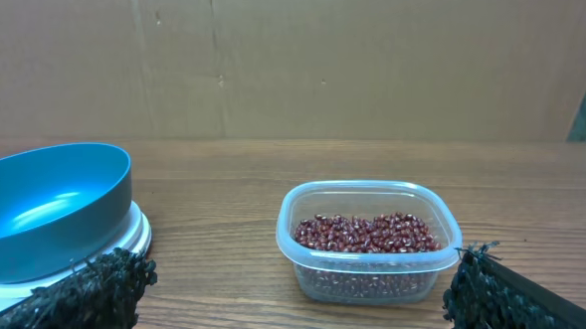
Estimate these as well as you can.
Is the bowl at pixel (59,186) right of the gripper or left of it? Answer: The side of the gripper that the bowl at pixel (59,186) is on is the left.
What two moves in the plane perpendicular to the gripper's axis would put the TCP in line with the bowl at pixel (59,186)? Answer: The alignment correction needed for the bowl at pixel (59,186) in the end effector's frame is 28.4 cm to the left and 12.3 cm down.
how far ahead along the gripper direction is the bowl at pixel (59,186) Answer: The gripper's remaining advance to be level with the bowl at pixel (59,186) is 24.6 cm.
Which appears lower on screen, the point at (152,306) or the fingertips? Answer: The point at (152,306) is lower in the photo.
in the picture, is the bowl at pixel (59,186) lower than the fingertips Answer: No.
